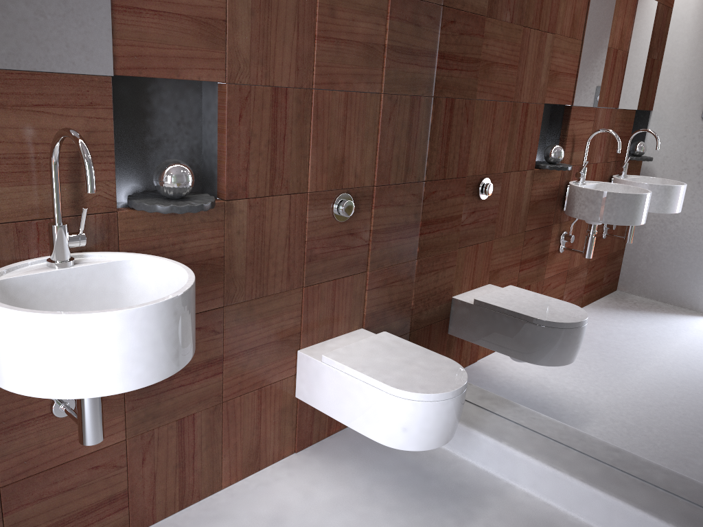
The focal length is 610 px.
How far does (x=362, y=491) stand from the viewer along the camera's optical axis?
6.63ft

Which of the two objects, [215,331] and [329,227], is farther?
[329,227]

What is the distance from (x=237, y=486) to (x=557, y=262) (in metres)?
1.30

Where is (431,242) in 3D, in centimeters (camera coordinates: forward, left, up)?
(239, -31, 8)

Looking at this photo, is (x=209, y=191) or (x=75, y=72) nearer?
(x=75, y=72)

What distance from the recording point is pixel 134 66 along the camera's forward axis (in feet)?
4.71

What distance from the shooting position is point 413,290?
2489mm

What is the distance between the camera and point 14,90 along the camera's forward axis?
1.26m

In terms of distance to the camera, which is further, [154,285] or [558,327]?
[558,327]

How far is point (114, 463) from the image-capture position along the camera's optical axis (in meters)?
1.65

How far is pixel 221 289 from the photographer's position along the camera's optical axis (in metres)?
1.78

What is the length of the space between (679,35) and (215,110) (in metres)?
1.31

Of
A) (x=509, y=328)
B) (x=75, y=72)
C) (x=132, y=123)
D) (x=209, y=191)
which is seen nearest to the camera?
(x=75, y=72)

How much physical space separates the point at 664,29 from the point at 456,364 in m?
1.16

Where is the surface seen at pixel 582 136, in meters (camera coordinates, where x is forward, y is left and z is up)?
(1.93, -0.73, 0.40)

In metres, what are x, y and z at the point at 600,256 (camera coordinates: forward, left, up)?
(1.95, -0.80, 0.02)

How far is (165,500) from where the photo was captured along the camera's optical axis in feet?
5.96

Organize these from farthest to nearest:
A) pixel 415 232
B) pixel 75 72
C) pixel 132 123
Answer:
pixel 415 232, pixel 132 123, pixel 75 72

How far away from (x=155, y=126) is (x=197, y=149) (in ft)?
0.47

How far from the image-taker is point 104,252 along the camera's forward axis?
1.45 meters

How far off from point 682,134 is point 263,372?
56.9 inches

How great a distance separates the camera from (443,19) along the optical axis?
2199 mm

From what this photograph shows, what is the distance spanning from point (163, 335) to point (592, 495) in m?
1.47
